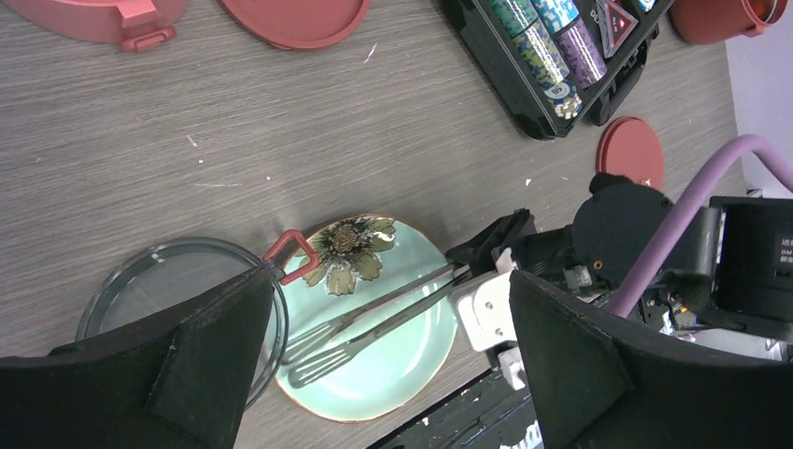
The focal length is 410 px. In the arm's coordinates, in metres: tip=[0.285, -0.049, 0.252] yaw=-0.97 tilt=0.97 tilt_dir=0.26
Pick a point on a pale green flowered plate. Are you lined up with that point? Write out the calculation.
Pale green flowered plate: at (389, 252)
Going straight down, the gripper lands at: (281, 250)
Gap right in the image: about 0.110 m
Gap up in the image: about -0.004 m
Image right, in the arm's axes = (cos(yaw), sin(yaw)) = (cos(-0.97), sin(-0.97)) = (0.565, -0.825)
Image up, in the arm's axes = (-sin(yaw), cos(yaw)) = (0.825, 0.565)
Move = gap right * image right + gap up * image up = 0.110 * (0.565, -0.825) + (-0.004) * (0.825, 0.565) = (0.059, -0.093) m
New position = tip + move = (0.285, -0.049) + (0.059, -0.093) = (0.344, -0.142) m
Length of the move = sqrt(0.059^2 + (-0.093)^2) = 0.110 m
Lined up (within 0.02 m)? 0.110 >= 0.02, so no
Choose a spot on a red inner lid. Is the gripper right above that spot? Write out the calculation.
Red inner lid: at (298, 23)
Going straight down, the gripper lands at: (281, 250)
Gap right in the image: about 0.015 m
Gap up in the image: about 0.203 m
Image right, in the arm's axes = (cos(yaw), sin(yaw)) = (cos(-0.97), sin(-0.97)) = (0.565, -0.825)
Image up, in the arm's axes = (-sin(yaw), cos(yaw)) = (0.825, 0.565)
Move = gap right * image right + gap up * image up = 0.015 * (0.565, -0.825) + 0.203 * (0.825, 0.565) = (0.176, 0.102) m
New position = tip + move = (0.285, -0.049) + (0.176, 0.102) = (0.461, 0.053) m
Length of the move = sqrt(0.176^2 + 0.102^2) = 0.203 m
Lined up (within 0.02 m)? 0.203 >= 0.02, so no
